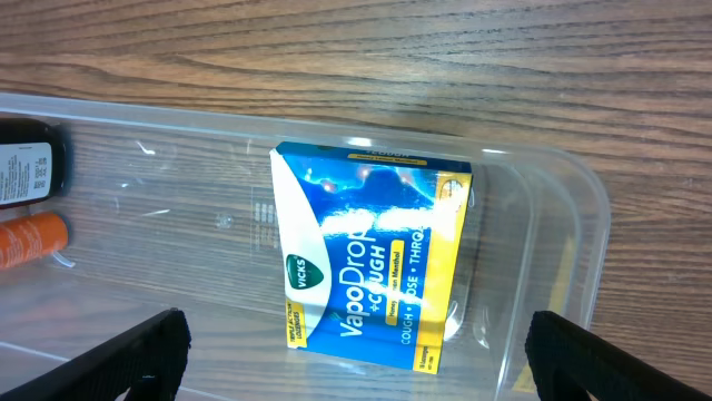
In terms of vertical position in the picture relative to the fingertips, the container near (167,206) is further up.
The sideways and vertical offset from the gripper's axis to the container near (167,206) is 11.7 centimeters to the left and 2.7 centimeters down.
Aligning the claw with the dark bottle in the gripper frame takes 18.6 centimeters to the left and 1.0 centimeters up.
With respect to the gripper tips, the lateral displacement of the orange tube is 19.9 centimeters to the left.
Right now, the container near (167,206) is 17.8 centimeters from the gripper tips.
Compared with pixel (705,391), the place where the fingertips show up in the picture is higher.
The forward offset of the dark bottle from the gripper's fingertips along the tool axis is 12.7 centimeters.
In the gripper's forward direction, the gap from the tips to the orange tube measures 12.0 centimeters.
